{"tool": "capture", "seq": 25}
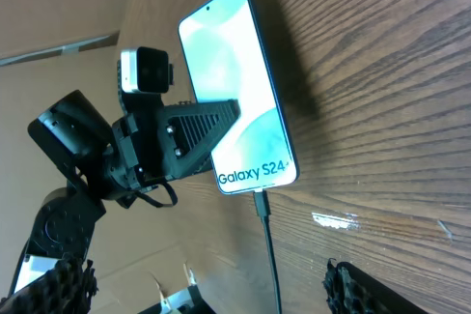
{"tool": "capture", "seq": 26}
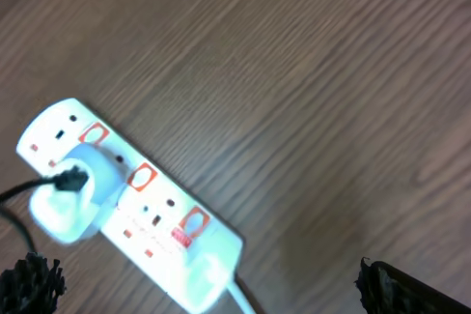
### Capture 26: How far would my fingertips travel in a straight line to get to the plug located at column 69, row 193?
roughly 160mm

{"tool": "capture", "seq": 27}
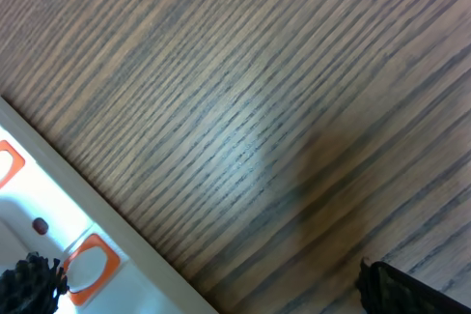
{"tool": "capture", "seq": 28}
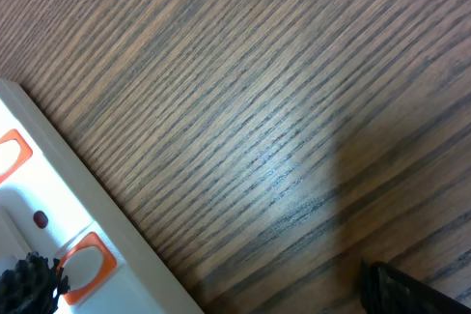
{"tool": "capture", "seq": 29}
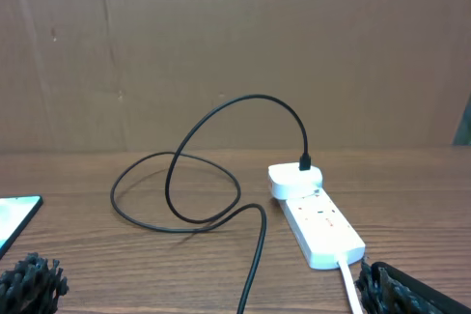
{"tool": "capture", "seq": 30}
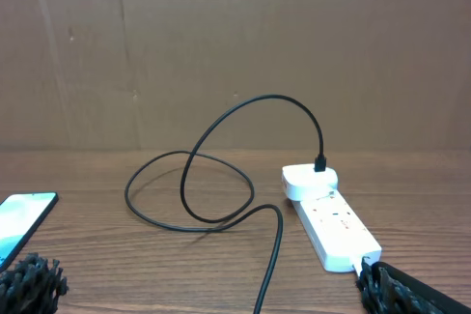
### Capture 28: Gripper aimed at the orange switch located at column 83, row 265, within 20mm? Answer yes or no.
no

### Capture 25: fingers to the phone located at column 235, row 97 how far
roughly 181mm

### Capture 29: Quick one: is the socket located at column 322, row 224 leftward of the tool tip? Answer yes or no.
no

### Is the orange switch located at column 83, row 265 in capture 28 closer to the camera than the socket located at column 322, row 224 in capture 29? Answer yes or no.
yes

